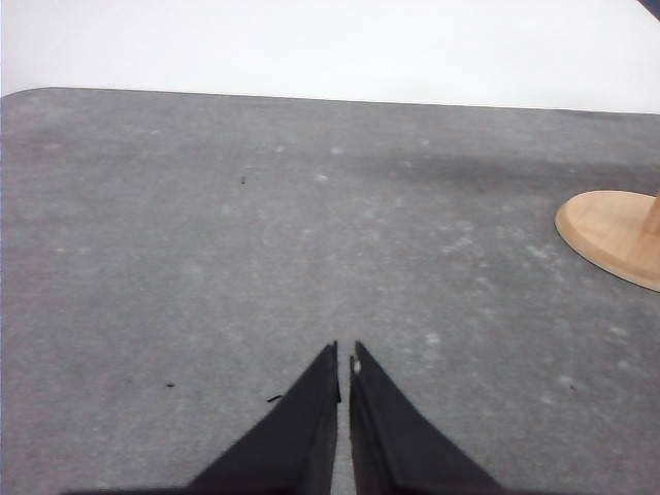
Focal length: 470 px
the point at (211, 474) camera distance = 72mm
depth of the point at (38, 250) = 343mm
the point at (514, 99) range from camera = 707mm
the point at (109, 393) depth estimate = 243mm
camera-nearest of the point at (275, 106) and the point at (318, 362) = the point at (318, 362)
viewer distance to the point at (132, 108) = 611mm
